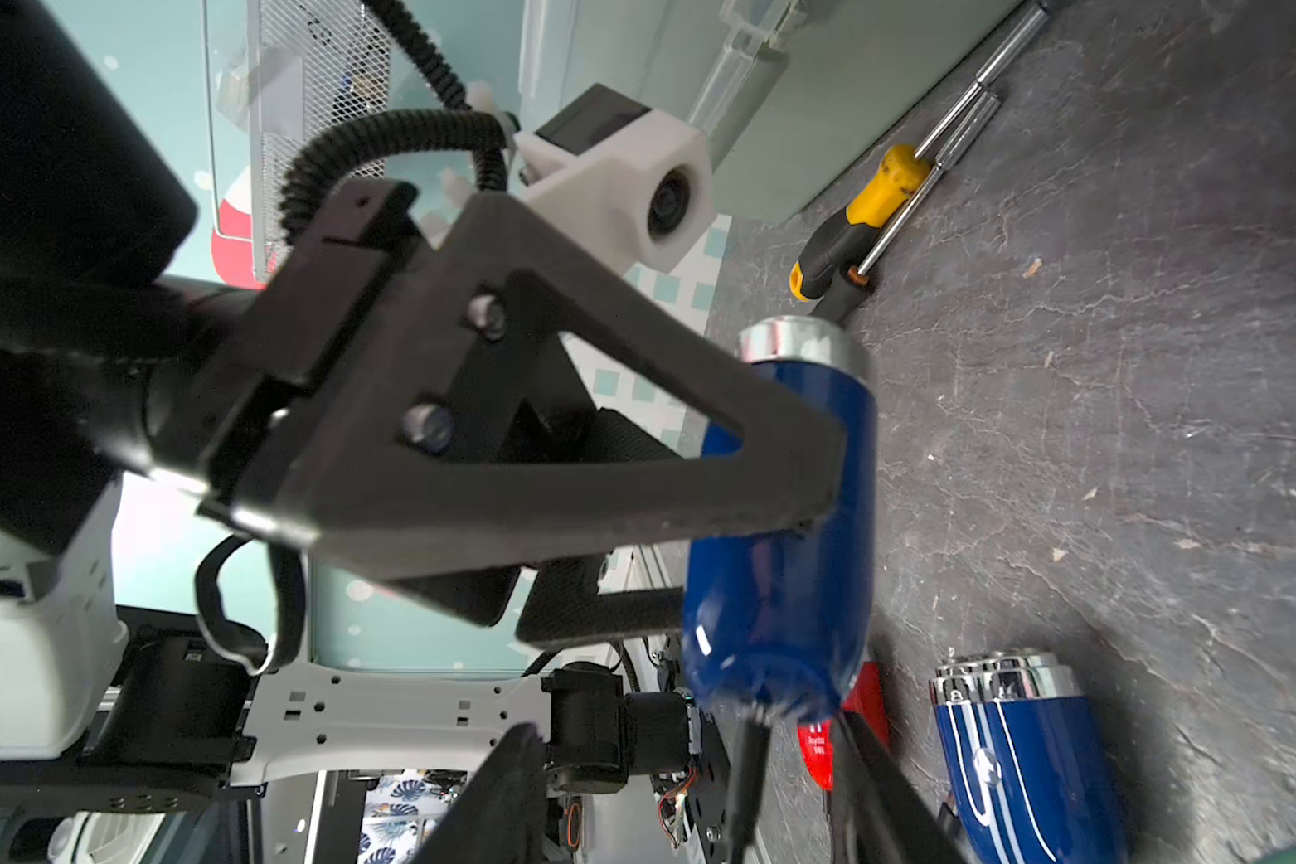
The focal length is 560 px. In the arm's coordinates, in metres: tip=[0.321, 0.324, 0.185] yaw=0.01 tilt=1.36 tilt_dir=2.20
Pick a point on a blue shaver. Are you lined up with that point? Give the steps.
Blue shaver: at (793, 627)
Where the gripper would land if lowered vertically: (1287, 768)
Gap right in the picture: about 0.019 m, ignoring height (the point only appears left of the landing spot because of the viewpoint)
Gap up in the picture: about 0.020 m
Picture right, in the arm's axes = (cos(yaw), sin(yaw)) = (cos(0.01), sin(0.01)) = (1.000, 0.010)
Picture up, in the arm's axes = (-sin(yaw), cos(yaw)) = (-0.010, 1.000)
Move = gap right * picture right + gap up * picture up = 0.019 * (1.000, 0.010) + 0.020 * (-0.010, 1.000) = (0.019, 0.020) m
Target = tip + move = (0.321, 0.324) + (0.019, 0.020) = (0.340, 0.344) m
Length of the move = sqrt(0.019^2 + 0.020^2) = 0.028 m
Lined up (within 0.02 m)? 0.028 >= 0.02, so no
